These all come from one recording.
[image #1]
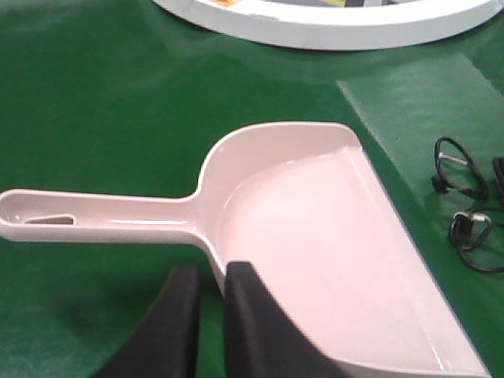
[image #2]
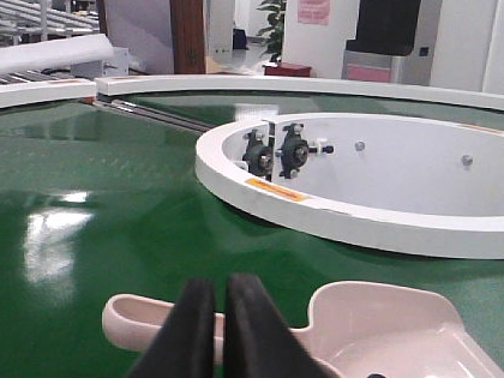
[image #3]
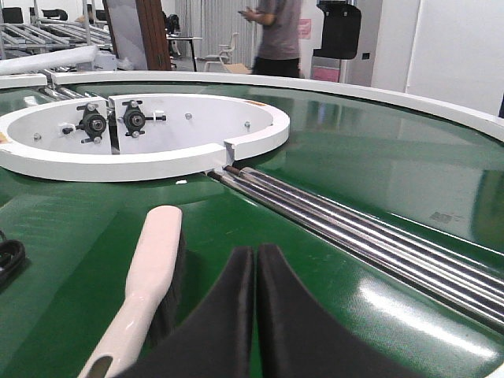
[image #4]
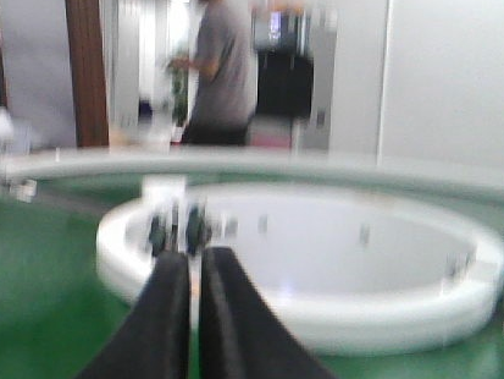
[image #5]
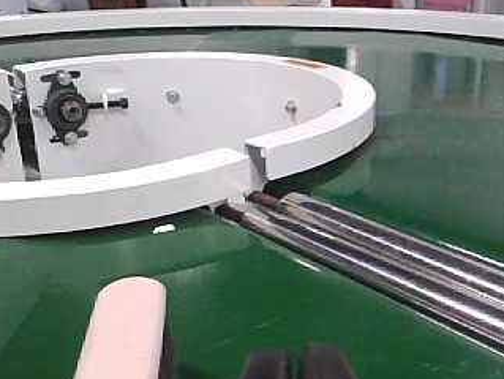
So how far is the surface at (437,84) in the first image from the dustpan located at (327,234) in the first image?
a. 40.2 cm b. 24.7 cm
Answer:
b
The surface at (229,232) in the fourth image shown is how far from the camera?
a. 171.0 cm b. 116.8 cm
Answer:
b
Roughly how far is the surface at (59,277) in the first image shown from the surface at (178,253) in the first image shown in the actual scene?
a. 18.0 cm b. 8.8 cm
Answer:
b
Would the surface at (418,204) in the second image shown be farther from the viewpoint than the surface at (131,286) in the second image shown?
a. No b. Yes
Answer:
b
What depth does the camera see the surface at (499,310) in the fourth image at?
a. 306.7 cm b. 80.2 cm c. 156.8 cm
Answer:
b
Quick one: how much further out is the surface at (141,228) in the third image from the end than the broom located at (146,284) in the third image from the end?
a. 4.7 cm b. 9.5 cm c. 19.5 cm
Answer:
c
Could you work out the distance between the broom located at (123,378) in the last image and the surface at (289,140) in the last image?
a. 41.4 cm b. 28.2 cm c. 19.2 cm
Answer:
a
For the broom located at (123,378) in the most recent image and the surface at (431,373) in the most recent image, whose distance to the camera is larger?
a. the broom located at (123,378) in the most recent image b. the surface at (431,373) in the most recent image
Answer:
b
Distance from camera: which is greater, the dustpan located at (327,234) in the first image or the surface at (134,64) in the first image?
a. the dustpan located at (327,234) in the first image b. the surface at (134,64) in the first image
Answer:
b
